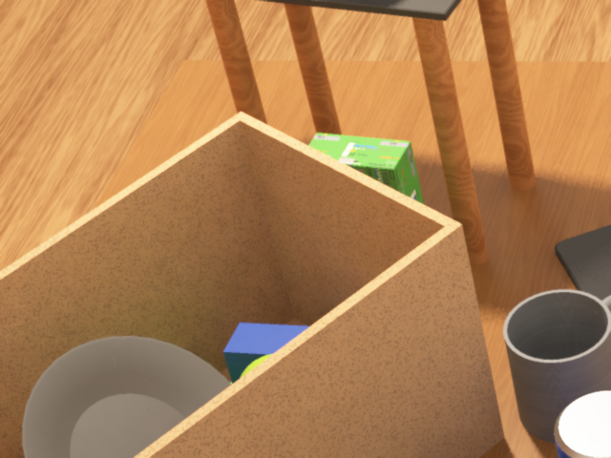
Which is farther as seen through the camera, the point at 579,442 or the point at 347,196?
the point at 347,196

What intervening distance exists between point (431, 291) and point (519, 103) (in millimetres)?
368

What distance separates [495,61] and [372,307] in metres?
0.399

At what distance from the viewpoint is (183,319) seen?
1611 mm

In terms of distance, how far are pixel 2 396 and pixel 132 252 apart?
15.4cm

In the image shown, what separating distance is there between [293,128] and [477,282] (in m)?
0.331

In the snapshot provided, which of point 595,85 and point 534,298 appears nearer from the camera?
point 534,298

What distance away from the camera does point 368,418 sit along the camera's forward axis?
141.5 cm

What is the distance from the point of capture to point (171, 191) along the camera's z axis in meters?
1.549

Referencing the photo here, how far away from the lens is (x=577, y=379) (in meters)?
1.473

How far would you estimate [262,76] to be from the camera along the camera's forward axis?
2023 mm

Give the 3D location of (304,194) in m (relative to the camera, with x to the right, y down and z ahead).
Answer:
(-0.001, -0.028, 1.553)

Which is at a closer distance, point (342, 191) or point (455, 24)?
point (342, 191)

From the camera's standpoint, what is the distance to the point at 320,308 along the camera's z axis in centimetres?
164.9

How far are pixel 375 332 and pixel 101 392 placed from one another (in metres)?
0.227

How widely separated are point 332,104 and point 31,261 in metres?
0.458

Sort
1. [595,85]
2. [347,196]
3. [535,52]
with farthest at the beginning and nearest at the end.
[535,52]
[595,85]
[347,196]

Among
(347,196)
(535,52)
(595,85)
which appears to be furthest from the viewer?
(535,52)

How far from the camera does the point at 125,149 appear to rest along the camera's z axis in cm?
305.8

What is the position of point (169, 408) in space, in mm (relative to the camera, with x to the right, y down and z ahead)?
(-105, 139, 1482)

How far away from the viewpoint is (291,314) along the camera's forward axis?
5.565ft

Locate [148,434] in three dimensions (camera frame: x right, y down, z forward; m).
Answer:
(-0.120, 0.157, 1.463)

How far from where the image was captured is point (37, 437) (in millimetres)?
1411
